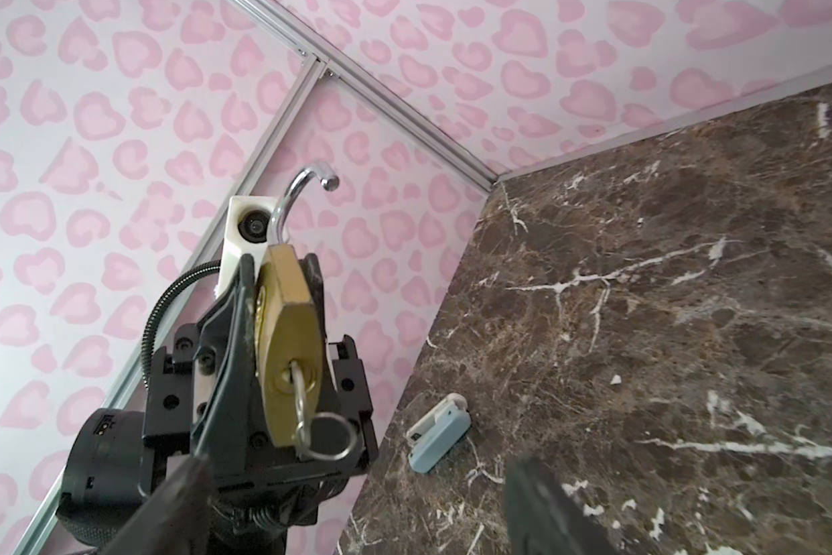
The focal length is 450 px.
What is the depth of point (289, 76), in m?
0.808
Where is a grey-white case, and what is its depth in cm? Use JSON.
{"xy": [438, 432], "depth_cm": 57.5}
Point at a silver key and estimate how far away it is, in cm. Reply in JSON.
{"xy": [297, 383], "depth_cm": 13.7}
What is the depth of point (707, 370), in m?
0.365
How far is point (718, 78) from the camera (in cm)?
48.8
